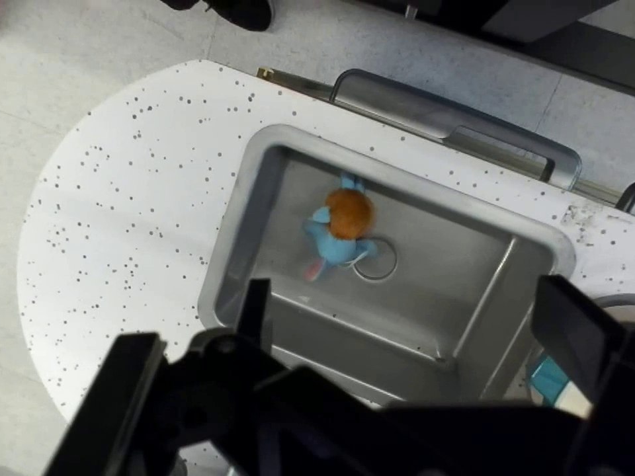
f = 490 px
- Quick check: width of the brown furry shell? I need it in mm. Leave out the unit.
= 38
